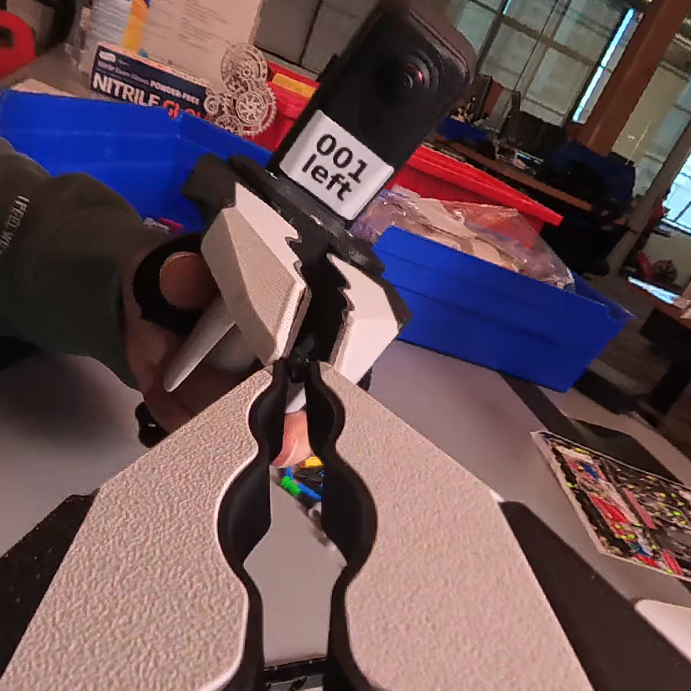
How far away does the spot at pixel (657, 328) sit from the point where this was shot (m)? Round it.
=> 2.34
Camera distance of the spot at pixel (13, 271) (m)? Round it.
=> 0.32
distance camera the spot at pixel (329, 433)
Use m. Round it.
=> 0.12
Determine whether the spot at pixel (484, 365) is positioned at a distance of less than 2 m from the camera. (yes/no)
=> yes
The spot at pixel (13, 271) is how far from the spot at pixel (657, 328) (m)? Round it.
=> 2.33
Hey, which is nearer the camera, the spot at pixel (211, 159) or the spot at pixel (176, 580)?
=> spot at pixel (176, 580)
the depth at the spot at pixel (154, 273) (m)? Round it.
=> 0.28
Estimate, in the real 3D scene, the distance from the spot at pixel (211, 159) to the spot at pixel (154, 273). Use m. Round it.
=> 0.06
